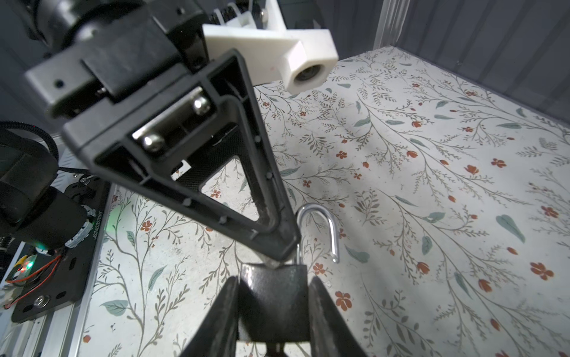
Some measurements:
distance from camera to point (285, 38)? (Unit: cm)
approx. 11.3 cm
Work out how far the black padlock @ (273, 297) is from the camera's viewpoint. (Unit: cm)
approx. 8.7 cm
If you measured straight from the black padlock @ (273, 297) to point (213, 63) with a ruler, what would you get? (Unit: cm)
approx. 9.3 cm
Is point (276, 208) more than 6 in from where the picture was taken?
no
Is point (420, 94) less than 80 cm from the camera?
yes
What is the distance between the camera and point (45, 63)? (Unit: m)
approx. 0.065 m
